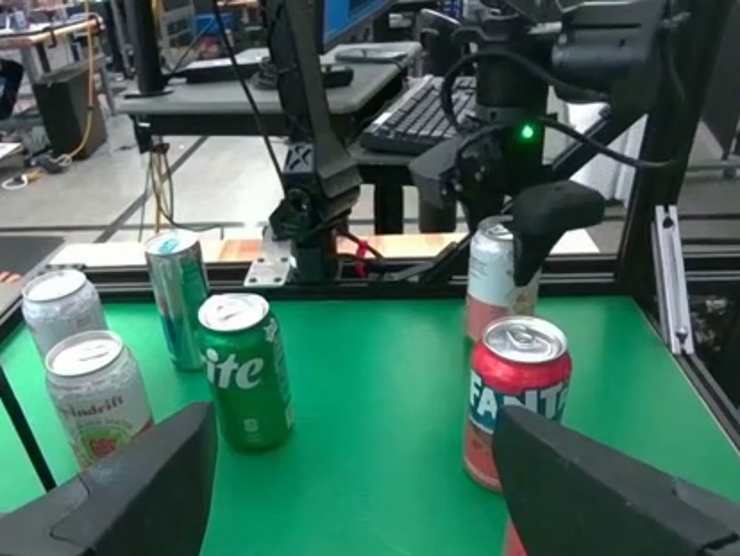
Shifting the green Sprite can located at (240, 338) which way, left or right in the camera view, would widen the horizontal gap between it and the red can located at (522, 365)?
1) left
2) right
1
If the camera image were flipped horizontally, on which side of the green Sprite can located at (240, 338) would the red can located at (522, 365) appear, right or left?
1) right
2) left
2
